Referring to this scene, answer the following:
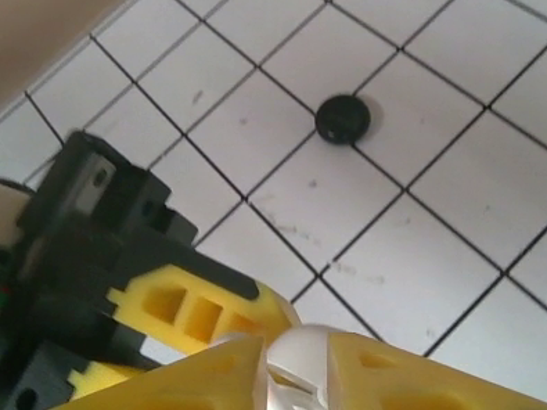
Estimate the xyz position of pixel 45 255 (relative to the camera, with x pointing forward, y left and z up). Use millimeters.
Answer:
(154, 63, -14)

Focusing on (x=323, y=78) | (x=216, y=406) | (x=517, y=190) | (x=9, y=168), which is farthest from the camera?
(x=9, y=168)

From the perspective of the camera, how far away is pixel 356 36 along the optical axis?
1.702ft

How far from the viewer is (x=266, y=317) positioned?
15.1 centimetres

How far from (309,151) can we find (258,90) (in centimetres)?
9.0

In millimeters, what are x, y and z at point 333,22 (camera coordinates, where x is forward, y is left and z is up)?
(533, -60, 182)

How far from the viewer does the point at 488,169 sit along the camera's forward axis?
0.43 metres

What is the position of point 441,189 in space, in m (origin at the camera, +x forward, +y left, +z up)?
(0.441, -0.136, 0.013)

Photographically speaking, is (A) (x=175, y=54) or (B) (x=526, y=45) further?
(A) (x=175, y=54)

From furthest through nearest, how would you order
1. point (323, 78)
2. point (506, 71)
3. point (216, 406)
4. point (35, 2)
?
point (35, 2) > point (323, 78) > point (506, 71) > point (216, 406)

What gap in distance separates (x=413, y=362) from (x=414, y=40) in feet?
1.53

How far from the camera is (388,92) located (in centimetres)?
48.7

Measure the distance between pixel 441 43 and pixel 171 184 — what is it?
0.933 feet

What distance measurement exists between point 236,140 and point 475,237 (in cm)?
23.1

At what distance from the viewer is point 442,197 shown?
439 millimetres

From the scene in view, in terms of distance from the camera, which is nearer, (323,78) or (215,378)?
(215,378)

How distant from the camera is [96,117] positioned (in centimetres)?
58.5

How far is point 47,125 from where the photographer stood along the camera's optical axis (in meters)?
0.60

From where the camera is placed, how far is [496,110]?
44.9 centimetres

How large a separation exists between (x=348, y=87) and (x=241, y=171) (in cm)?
12.5

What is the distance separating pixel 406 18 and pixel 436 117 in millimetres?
113

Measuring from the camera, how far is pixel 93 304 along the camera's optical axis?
0.15 m

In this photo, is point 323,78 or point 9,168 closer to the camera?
point 323,78
